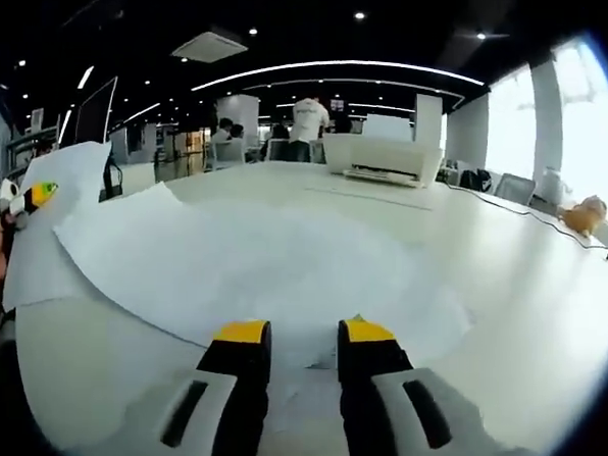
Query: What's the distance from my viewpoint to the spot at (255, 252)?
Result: In camera coordinates, the spot at (255, 252) has a depth of 0.21 m.
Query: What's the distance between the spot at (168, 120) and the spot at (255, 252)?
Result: The spot at (168, 120) and the spot at (255, 252) sit about 6.01 m from each other.
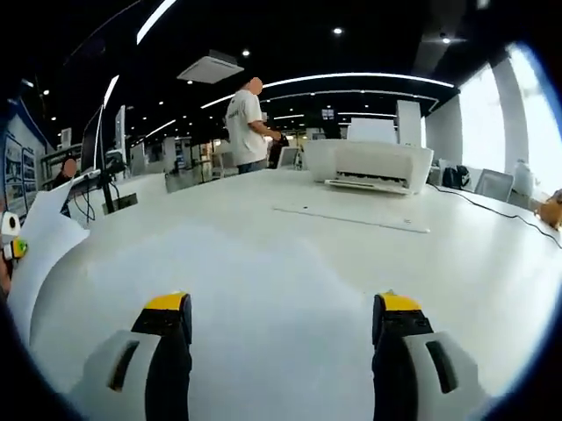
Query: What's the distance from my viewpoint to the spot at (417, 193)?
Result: In camera coordinates, the spot at (417, 193) has a depth of 0.47 m.
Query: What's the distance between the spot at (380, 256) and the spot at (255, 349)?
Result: The spot at (380, 256) and the spot at (255, 349) sit about 0.17 m from each other.
